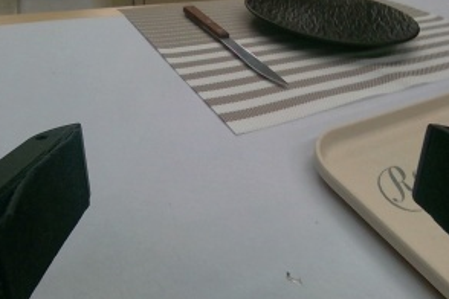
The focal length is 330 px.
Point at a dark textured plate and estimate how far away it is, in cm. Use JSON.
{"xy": [333, 17], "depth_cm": 43.3}
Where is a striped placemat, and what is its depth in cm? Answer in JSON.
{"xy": [335, 77], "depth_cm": 31.1}
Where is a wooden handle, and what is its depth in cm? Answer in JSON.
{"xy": [194, 12], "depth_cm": 40.3}
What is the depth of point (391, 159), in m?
0.214
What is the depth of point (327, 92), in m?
0.286
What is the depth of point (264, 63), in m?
0.325
